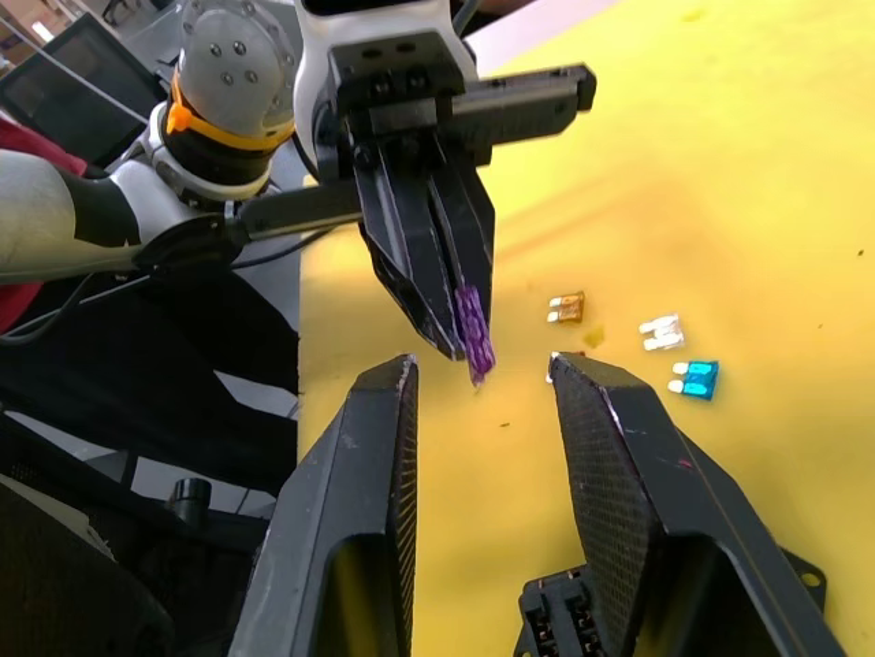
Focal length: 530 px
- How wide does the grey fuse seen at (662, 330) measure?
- 0.018 metres.
